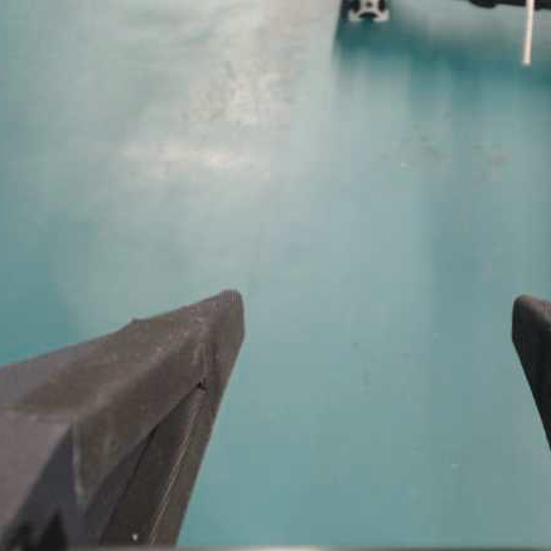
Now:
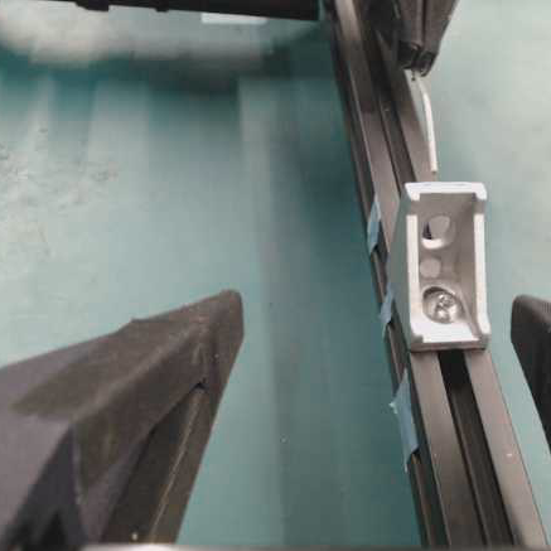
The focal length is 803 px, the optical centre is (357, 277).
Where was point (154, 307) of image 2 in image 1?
[543, 276]
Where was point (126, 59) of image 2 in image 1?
[500, 47]
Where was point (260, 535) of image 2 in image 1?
out of view
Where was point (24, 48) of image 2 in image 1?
[420, 32]
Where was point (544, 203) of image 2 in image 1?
out of view
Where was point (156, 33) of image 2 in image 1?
[520, 20]
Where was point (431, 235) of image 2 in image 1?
out of view
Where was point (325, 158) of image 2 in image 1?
out of view
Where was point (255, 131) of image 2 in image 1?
out of view
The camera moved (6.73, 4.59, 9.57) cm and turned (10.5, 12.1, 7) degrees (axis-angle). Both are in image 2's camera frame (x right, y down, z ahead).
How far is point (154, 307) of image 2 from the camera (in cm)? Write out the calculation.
In image 1: (543, 276)
Lens distortion: small
Without the rotation = (543, 276) rotated by (-10.5, -12.1, -7) degrees = (379, 411)
Parallax in x = 379 - 154 = 225 px
Pixels from centre = 379 - 357 = 22 px
Depth = (focal length × move right - pixels from centre × move ahead) / parallax = (803 × 6.73 - 22 × 9.57) / 225 = (5404.19 - 210.54) / 225 = 5193.65 / 225 = 23.1 cm
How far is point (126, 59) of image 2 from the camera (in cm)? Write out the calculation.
In image 1: (500, 47)
Lens distortion: small
Without the rotation = (500, 47) rotated by (-10.5, -12.1, -7) degrees = (308, 197)
Parallax in x = 308 - 126 = 182 px
Pixels from centre = 308 - 357 = -49 px
Depth = (focal length × move right - pixels from centre × move ahead) / parallax = (803 × 6.73 - (-49) × 9.57) / 182 = (5404.19 - (-468.93)) / 182 = 5873.12 / 182 = 32.3 cm
